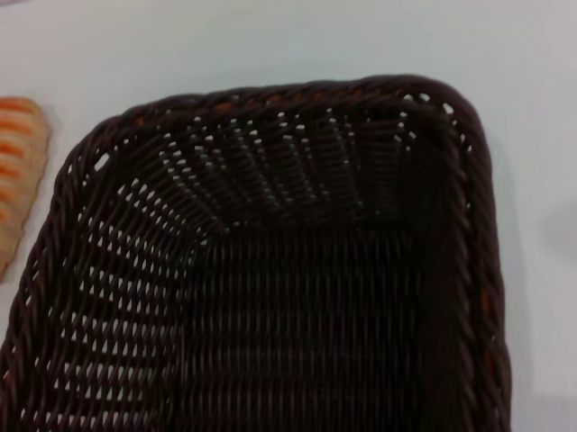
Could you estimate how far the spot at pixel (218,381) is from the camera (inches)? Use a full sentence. The range from the camera to the spot at pixel (218,381) is 11.6 inches.
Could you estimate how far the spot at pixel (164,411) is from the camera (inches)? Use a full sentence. The range from the camera to the spot at pixel (164,411) is 11.5 inches.
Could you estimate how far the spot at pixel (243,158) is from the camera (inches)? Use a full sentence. The range from the camera to the spot at pixel (243,158) is 10.7 inches.
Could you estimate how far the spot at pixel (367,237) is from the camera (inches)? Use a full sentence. The range from the camera to the spot at pixel (367,237) is 11.9 inches.
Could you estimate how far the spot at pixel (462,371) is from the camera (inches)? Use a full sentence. The range from the camera to the spot at pixel (462,371) is 6.9 inches.
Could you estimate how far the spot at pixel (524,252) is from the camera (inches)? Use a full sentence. The range from the camera to the spot at pixel (524,252) is 10.9 inches.
